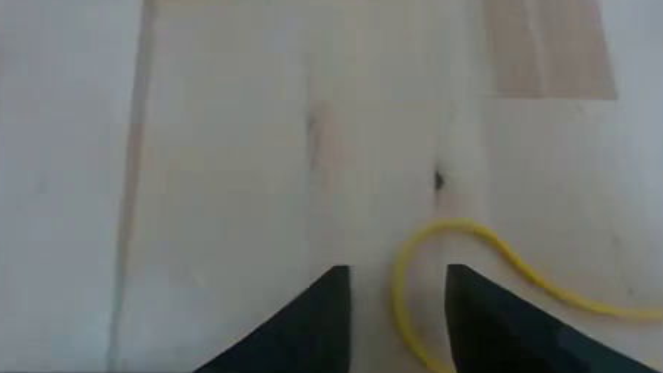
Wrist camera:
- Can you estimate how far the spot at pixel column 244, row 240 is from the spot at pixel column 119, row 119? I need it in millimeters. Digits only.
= 45
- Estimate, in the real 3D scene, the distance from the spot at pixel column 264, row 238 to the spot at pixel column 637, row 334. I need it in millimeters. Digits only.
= 95
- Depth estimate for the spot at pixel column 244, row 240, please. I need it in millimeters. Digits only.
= 115
